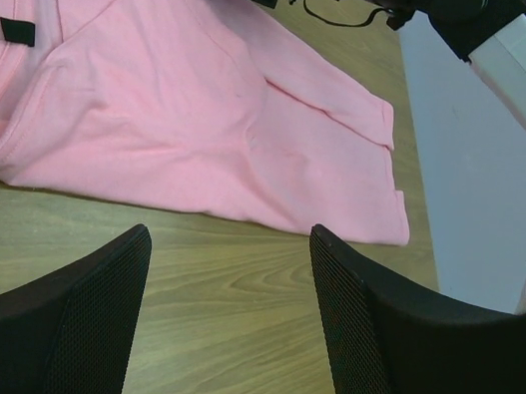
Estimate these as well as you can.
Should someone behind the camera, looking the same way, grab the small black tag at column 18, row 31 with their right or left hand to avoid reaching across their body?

Left.

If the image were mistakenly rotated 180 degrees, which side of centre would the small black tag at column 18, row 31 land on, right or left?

Right.

